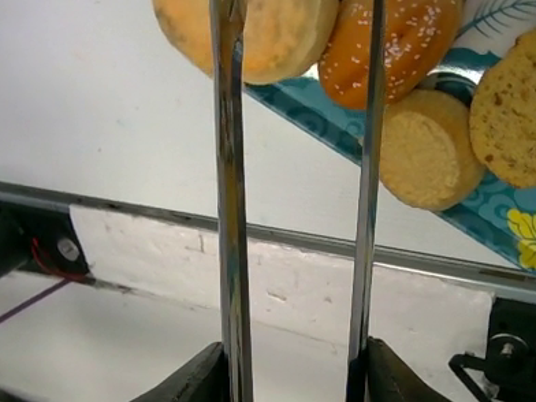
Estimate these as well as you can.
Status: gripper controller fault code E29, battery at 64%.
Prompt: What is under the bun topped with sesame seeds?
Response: A teal patterned tray

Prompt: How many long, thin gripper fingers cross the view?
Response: Two

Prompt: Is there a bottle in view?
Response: No

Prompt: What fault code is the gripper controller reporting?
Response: The gripper controller is reporting fault code E29.

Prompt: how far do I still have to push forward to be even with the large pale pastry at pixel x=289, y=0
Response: Close to 17 centimetres.

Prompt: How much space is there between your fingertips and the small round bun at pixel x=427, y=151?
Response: About 17 centimetres straight-line.

